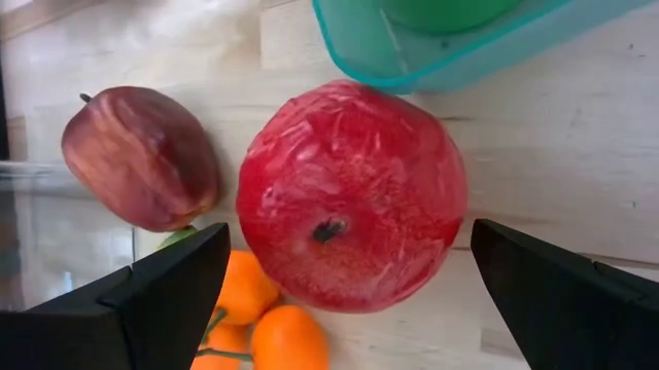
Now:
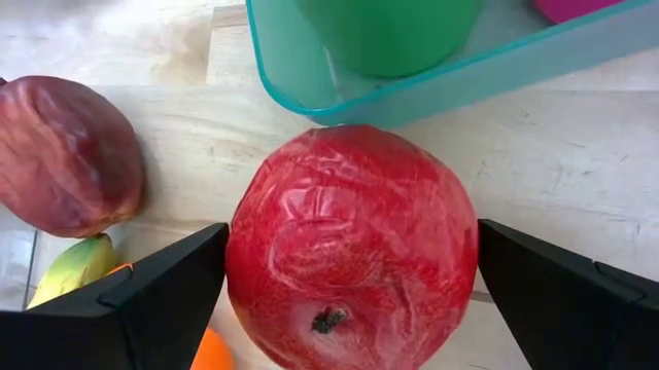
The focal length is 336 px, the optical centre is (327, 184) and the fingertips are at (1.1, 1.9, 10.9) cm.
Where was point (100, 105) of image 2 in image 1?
[169, 106]
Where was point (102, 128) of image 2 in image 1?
[174, 128]
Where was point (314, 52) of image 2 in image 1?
[374, 16]
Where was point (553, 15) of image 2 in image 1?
out of view
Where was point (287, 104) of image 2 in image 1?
[359, 76]
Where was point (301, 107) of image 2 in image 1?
[373, 77]
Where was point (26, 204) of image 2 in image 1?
[124, 206]
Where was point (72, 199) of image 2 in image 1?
[161, 198]
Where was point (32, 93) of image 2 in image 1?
[113, 104]
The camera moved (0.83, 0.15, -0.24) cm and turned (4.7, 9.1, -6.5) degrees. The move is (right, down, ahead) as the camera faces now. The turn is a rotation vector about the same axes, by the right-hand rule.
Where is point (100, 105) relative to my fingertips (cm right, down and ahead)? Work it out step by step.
Same point in image 1: (169, 106)
Lens distortion: small, but the shift is too small to rely on once the turn is undone
Depth by eye ≈ 16.9 cm
Right of the camera ≈ -11.6 cm
Down from the camera ≈ -4.0 cm
From the fingertips = (right, down, depth) − fingertips = (-11.6, -4.0, 16.9) − (1.1, 1.9, 10.9) = (-12.7, -5.9, 6.0) cm
Between the fingers? no
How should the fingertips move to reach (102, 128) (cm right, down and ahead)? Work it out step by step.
Same point in image 1: (174, 128)
Lens distortion: small, but the shift is too small to rely on once the turn is undone
Depth by eye ≈ 16.1 cm
Right of the camera = (x − centre x) × depth ÷ focal length = (102 − 327) × 16.1 ÷ 336 = -10.8 cm
Down from the camera = (y − centre y) × depth ÷ focal length = (128 − 184) × 16.1 ÷ 336 = -2.7 cm
From the fingertips = (right, down, depth) − fingertips = (-10.8, -2.7, 16.1) − (1.1, 1.9, 10.9) = (-11.9, -4.6, 5.2) cm
Between the fingers? no
